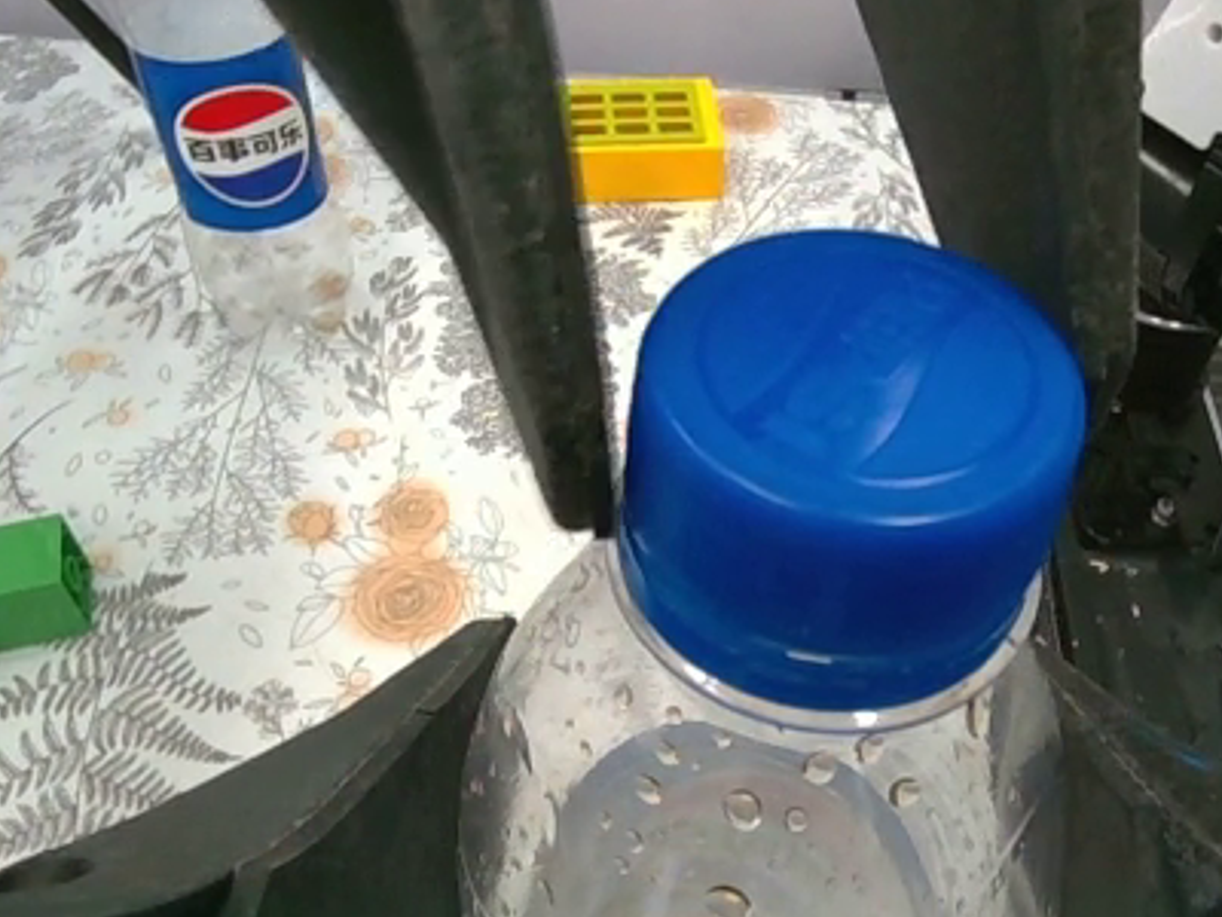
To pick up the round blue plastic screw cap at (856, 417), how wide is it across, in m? around 0.028 m
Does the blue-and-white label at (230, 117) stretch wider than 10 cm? no
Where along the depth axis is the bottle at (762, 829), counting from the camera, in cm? around 9.1 cm
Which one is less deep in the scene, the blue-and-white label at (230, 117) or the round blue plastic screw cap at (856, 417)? the round blue plastic screw cap
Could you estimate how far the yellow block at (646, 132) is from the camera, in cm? around 60.9 cm
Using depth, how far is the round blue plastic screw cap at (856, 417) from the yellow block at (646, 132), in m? around 0.571 m
